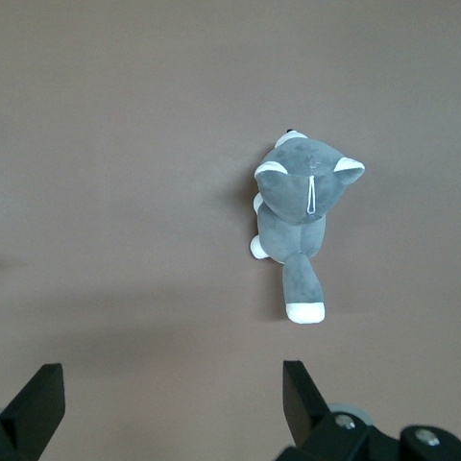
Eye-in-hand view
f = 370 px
* **sideways alignment to the toy located at (303, 175):** 14.7 cm to the right
* **Hand cam up/down from the gripper axis for the toy located at (303, 175):** Up
* **the toy located at (303, 175) forward distance from tips along the gripper's pointing direction:** 31.5 cm
